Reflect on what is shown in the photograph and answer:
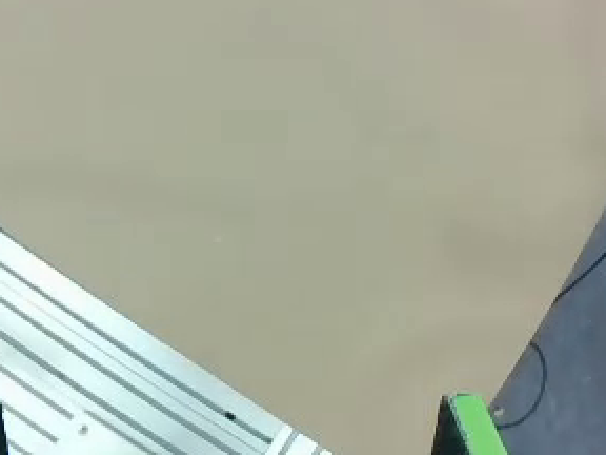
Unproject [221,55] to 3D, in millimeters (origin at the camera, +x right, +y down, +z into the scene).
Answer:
(-68, -146, 634)

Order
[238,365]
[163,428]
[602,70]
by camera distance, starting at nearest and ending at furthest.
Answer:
1. [238,365]
2. [602,70]
3. [163,428]

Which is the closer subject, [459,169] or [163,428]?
[459,169]

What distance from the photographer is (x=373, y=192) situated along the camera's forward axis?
64.1 cm

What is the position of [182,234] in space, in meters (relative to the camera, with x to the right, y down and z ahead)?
(-0.099, 0.006, 0.620)

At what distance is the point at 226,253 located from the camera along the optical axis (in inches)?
24.54

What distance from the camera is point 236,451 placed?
74.7cm

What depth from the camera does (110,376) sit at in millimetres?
738

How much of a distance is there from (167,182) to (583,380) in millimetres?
1238

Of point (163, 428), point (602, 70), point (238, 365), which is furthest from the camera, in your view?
point (163, 428)

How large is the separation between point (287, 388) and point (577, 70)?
1.275 ft

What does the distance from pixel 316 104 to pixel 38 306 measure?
0.346 m

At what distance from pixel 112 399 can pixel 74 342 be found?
69 mm

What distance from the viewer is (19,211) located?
0.606 meters

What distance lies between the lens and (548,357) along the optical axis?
5.093 ft

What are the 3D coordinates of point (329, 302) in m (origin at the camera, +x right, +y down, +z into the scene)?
(0.022, 0.062, 0.630)

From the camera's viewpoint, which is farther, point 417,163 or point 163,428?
point 163,428

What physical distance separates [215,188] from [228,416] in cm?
25.3

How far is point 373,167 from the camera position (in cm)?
64.2

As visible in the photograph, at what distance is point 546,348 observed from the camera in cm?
155.3

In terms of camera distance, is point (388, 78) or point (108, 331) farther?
point (108, 331)

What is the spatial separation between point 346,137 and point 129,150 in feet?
0.598

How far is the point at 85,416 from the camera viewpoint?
2.388 ft
